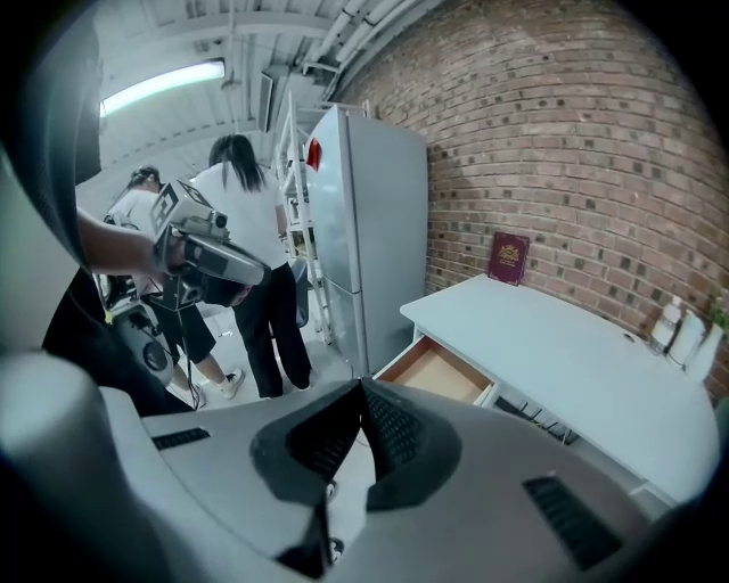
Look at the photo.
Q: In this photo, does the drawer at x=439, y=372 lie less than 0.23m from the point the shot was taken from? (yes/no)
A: no
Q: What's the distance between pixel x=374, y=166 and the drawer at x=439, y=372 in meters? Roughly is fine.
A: 0.89m
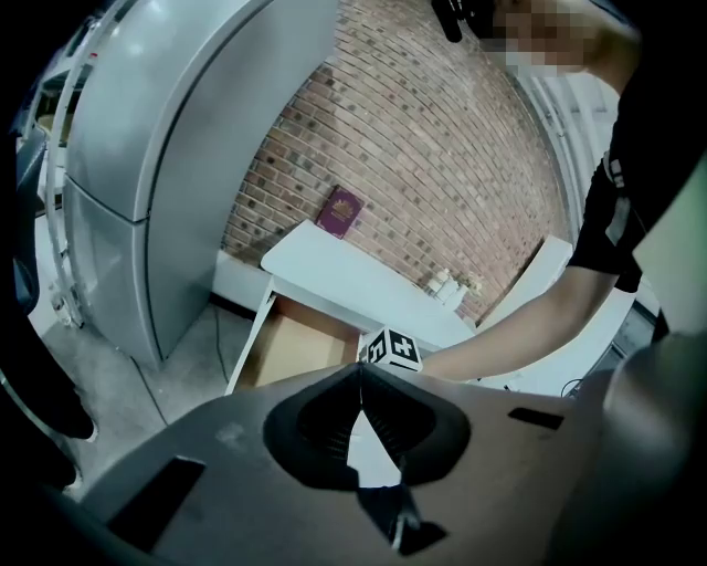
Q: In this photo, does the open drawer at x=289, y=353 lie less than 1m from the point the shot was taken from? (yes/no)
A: yes
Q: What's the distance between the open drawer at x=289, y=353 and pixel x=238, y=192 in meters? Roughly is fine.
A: 0.78m
